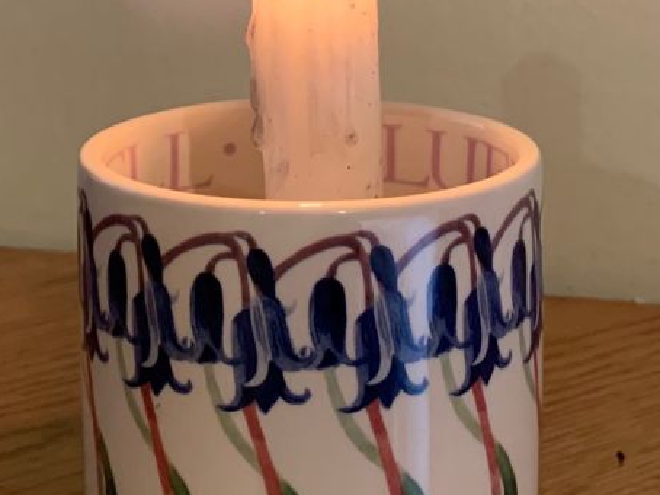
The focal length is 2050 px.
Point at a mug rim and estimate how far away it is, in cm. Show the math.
Position in the image: (287, 210)
Edges: (79, 165), (540, 165)
Size in pixels = 540 - 79 = 461 px
Physical size ~ 8.3 cm
Distance from the camera = focal length * physical size / size in pixels = 2050 * 8.3 / 461 = 36.9 cm
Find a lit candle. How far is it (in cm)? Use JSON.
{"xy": [317, 51], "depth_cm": 37.2}
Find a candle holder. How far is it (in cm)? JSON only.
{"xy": [311, 446], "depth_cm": 34.7}
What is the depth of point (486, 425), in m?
0.359
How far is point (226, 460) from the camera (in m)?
0.350
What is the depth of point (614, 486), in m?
0.448
